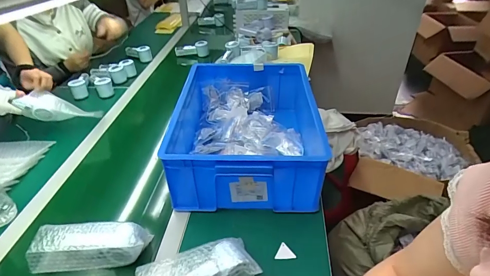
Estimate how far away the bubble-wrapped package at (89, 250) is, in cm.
60.7
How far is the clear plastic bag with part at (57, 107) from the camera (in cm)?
93.1
